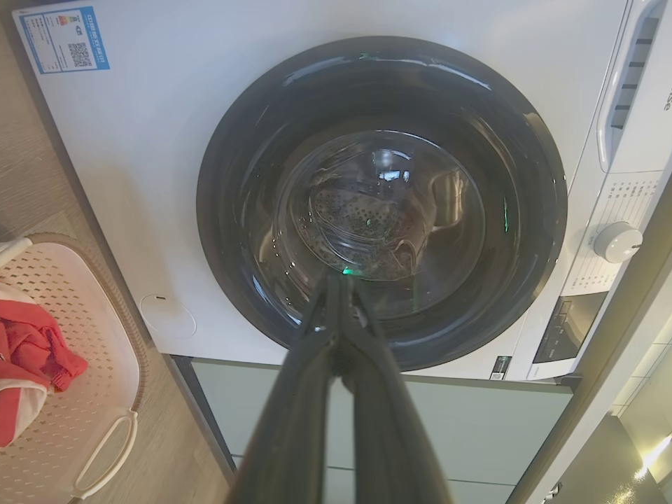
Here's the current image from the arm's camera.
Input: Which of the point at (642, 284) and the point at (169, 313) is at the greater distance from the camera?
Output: The point at (169, 313)
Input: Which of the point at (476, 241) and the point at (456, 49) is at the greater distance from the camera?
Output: The point at (476, 241)
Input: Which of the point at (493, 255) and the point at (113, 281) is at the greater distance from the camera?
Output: The point at (113, 281)
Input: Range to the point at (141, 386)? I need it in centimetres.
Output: Roughly 49.6 cm
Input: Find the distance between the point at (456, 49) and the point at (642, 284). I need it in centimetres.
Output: Roughly 42.1 cm
